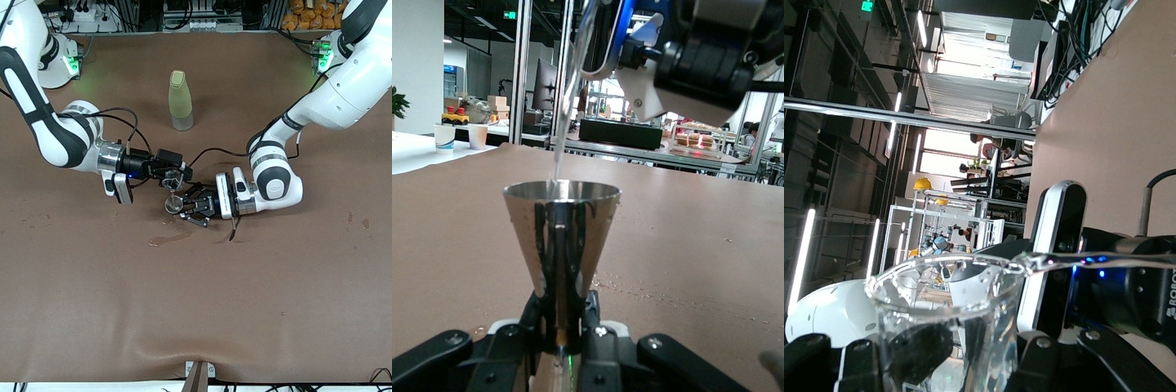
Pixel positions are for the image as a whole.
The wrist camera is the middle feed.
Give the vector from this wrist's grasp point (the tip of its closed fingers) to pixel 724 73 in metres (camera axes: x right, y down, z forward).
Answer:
(0.099, -0.141, 0.037)

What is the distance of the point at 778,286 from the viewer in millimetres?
406

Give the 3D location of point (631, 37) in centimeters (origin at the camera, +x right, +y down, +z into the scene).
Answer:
(3.3, -11.9, 23.8)

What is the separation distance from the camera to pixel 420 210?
0.494m

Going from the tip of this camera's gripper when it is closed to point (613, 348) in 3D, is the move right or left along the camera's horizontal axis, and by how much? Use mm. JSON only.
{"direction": "right", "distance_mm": 21}

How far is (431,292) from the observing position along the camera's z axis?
298mm

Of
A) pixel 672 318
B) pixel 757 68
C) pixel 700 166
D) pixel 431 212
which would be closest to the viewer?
pixel 757 68

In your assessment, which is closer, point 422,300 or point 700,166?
point 422,300

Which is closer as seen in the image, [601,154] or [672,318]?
[672,318]

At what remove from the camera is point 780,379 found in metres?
0.252

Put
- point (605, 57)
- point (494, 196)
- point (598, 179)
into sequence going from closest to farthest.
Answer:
point (605, 57)
point (494, 196)
point (598, 179)

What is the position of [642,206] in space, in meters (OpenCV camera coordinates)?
(0.118, 0.024, 0.683)

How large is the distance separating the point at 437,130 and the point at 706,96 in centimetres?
97.0

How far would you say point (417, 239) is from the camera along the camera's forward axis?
0.398 metres

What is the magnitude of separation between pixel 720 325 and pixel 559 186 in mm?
258

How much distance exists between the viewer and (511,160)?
994 millimetres

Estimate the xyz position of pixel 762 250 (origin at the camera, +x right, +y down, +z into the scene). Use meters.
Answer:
(0.287, 0.091, 0.520)

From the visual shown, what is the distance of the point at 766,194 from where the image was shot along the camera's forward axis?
0.996 m

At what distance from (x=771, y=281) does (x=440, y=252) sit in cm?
42.4

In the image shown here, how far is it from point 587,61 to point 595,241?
167mm

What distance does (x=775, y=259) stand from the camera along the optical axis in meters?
0.493

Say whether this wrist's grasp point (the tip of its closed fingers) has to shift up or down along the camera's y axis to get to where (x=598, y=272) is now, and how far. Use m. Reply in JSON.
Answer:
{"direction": "down", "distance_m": 0.029}

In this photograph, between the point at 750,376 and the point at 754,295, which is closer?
the point at 750,376

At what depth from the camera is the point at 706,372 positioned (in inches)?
3.71

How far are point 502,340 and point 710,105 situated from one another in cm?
18.8

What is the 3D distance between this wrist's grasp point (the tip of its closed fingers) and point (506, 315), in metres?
0.140

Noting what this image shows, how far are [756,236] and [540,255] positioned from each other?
580 millimetres
